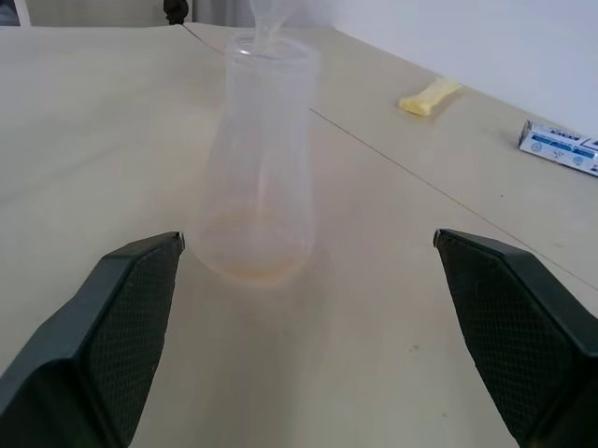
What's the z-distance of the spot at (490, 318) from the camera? Approximately 7.5cm.
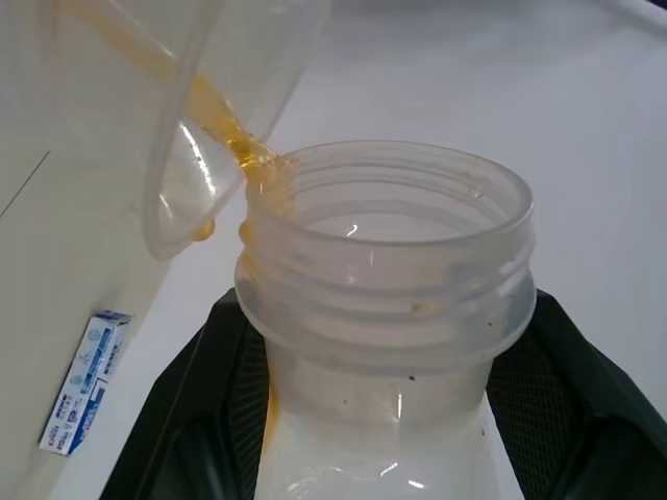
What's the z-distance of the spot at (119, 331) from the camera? Approximately 47.7cm.
